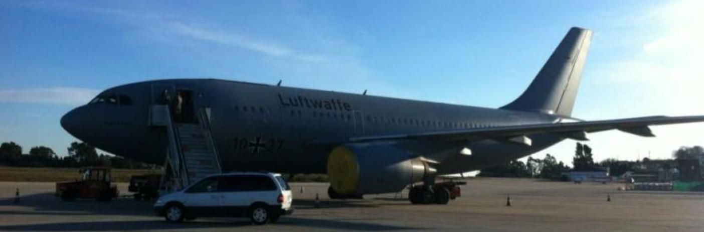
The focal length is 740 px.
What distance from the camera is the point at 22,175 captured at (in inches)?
2773

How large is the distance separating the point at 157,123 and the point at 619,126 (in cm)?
1537

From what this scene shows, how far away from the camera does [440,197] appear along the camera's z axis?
96.1 feet

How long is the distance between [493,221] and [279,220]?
5.69 meters

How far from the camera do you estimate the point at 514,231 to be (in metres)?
16.2

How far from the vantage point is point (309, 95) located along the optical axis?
27.5m

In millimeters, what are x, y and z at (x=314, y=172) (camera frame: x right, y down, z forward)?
(-1438, 2190, 28516)

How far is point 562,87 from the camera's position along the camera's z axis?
39.3m

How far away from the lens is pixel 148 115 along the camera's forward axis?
76.5 ft

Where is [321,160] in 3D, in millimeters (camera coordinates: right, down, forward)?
(-1128, 1651, 27562)

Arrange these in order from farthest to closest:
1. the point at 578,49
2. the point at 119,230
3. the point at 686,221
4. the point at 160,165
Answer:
the point at 578,49, the point at 160,165, the point at 686,221, the point at 119,230

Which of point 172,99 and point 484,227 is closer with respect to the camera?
point 484,227

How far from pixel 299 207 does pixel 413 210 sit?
12.7 feet

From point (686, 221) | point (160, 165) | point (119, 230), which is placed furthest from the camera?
point (160, 165)

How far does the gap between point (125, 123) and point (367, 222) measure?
9.10 meters

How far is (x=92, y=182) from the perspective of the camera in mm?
30078

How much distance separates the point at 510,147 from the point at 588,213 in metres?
8.74

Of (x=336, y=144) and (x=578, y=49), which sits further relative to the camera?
(x=578, y=49)

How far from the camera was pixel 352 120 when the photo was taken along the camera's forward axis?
2808 centimetres

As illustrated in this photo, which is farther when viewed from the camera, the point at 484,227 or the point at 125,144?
the point at 125,144

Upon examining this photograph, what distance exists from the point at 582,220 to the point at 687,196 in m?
30.6

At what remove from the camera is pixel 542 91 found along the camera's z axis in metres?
38.4

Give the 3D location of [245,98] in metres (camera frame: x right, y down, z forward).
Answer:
(-3.60, -0.60, 25.12)
